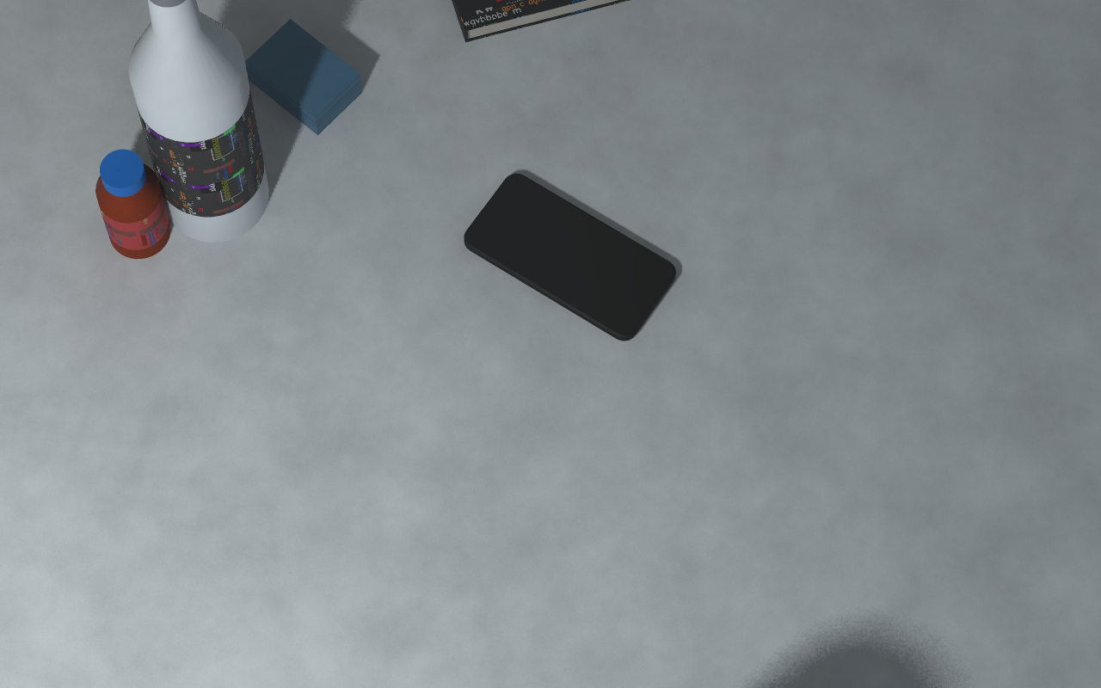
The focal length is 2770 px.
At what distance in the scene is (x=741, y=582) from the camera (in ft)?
6.140

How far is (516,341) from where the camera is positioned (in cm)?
194.3

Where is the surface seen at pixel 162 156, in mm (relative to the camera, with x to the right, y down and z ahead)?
(-262, -126, 1871)

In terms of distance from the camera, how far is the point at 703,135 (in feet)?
6.597

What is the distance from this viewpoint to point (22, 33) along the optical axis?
6.699 ft

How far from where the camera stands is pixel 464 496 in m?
1.896

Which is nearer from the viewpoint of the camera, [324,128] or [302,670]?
[302,670]

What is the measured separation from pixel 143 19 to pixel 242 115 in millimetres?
240

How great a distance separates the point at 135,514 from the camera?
1889 mm

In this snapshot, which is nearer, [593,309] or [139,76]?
[139,76]

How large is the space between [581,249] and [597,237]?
0.57 inches

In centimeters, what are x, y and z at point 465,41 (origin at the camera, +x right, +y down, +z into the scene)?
(-6.2, -22.2, 204.0)

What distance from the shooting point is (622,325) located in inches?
76.36

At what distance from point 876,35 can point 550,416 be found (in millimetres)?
389

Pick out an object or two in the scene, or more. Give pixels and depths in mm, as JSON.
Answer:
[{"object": "bottle", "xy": [132, 205], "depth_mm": 1901}, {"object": "block", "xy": [304, 76], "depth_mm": 1997}]

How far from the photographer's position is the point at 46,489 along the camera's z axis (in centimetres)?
189.6

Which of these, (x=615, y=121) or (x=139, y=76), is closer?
(x=139, y=76)

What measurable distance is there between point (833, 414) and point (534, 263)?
236mm
